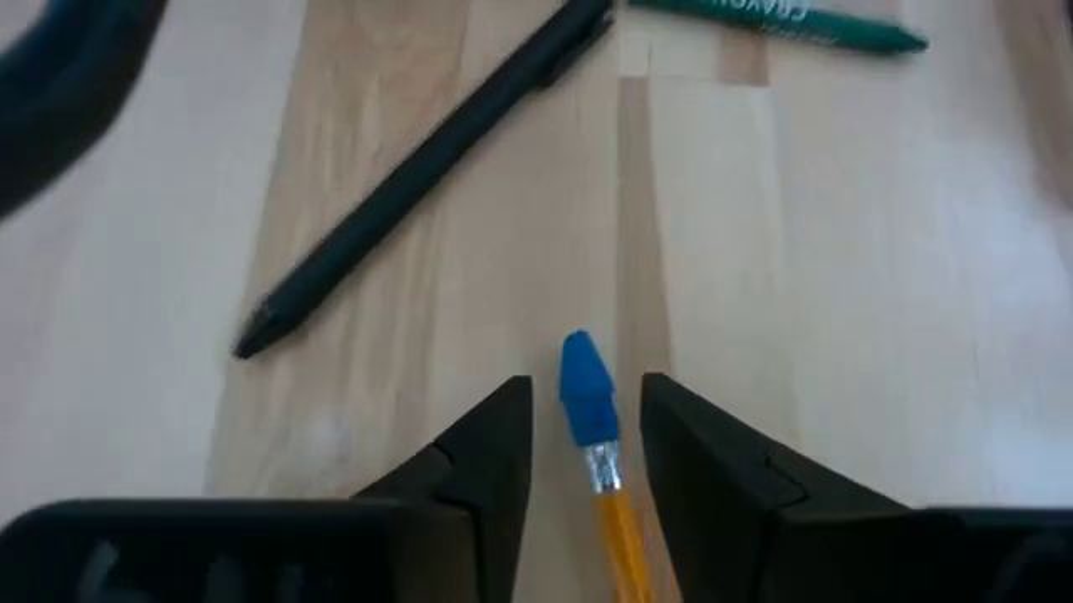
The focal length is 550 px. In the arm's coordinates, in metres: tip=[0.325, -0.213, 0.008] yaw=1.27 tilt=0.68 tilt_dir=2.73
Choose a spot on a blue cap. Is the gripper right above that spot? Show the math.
Blue cap: at (582, 384)
Spot straight below the gripper: (585, 405)
Error right in the picture ≈ 0.000 m
Error up in the picture ≈ 0.004 m
Picture right, in the arm's axes = (cos(yaw), sin(yaw)) = (cos(1.27), sin(1.27)) = (0.296, 0.955)
Picture up, in the arm's axes = (-sin(yaw), cos(yaw)) = (-0.955, 0.296)
Move = error right × picture right + error up × picture up = 0.000 × (0.296, 0.955) + 0.004 × (-0.955, 0.296) = (-0.004, 0.001) m
New position = tip + move = (0.325, -0.213) + (-0.004, 0.001) = (0.321, -0.212) m
Length of the move = √((-0.004)² + 0.001²) = 0.004 m
Lined up (within 0.02 m)? 0.004 < 0.02, so yes
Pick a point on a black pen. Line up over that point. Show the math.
Black pen: at (419, 168)
Spot straight below the gripper: (585, 405)
Error right in the picture ≈ -0.039 m
Error up in the picture ≈ 0.059 m
Picture right, in the arm's axes = (cos(yaw), sin(yaw)) = (cos(1.27), sin(1.27)) = (0.296, 0.955)
Picture up, in the arm's axes = (-sin(yaw), cos(yaw)) = (-0.955, 0.296)
Move = error right × picture right + error up × picture up = -0.039 × (0.296, 0.955) + 0.059 × (-0.955, 0.296) = (-0.068, -0.020) m
New position = tip + move = (0.325, -0.213) + (-0.068, -0.020) = (0.257, -0.233) m
Length of the move = √((-0.068)² + (-0.020)²) = 0.071 m
Lined up already (within 0.02 m)? 0.071 ≥ 0.02, so no
